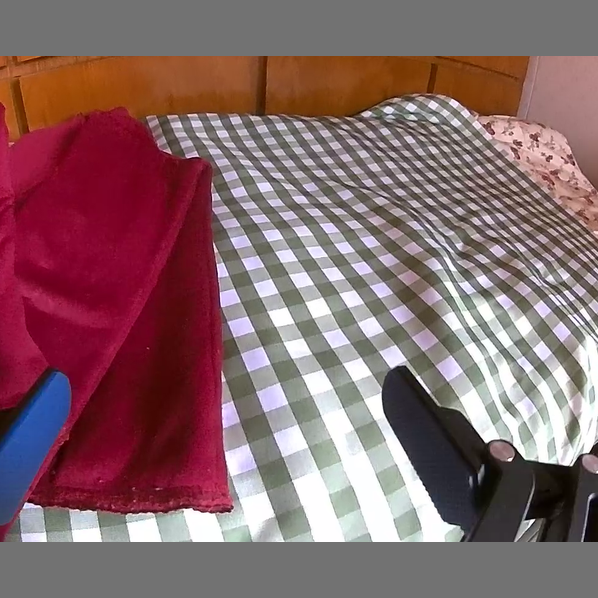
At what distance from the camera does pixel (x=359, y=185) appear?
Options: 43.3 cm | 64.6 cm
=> 43.3 cm
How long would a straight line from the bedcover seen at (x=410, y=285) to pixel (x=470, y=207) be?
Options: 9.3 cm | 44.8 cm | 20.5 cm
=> 20.5 cm
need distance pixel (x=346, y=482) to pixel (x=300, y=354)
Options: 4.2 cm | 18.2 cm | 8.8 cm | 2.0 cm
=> 8.8 cm
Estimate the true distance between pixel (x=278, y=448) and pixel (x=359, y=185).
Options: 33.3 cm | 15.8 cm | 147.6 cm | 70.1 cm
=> 33.3 cm
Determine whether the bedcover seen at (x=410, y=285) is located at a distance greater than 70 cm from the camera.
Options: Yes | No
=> No
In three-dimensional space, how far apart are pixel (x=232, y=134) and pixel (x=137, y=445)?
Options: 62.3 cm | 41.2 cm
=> 41.2 cm
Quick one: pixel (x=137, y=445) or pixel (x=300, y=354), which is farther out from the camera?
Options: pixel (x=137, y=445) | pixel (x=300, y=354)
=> pixel (x=300, y=354)
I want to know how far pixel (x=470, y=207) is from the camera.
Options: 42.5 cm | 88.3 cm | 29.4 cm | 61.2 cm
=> 42.5 cm
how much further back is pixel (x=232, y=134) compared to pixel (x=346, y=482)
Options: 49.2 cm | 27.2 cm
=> 27.2 cm
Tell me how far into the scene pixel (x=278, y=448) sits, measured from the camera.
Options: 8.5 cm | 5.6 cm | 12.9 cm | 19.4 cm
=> 19.4 cm
